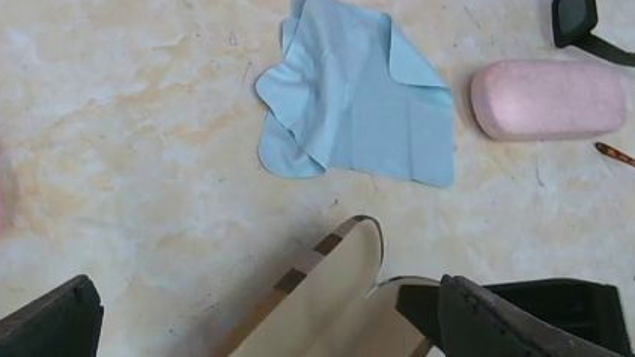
Query: Ignore everything else; how wide is the pink case? Use inches. Use a full sentence.
Result: The pink case has a width of 2.5 in.
Query: What is the depth value of the light-blue cloth? Use inches. Use a full sentence.
Result: Looking through the camera, the light-blue cloth is about 16.7 in away.
Query: How far away does the pink case sit from the point where this was shot? Use inches. Use a full sentence.
Result: The camera is separated from the pink case by 17.6 in.
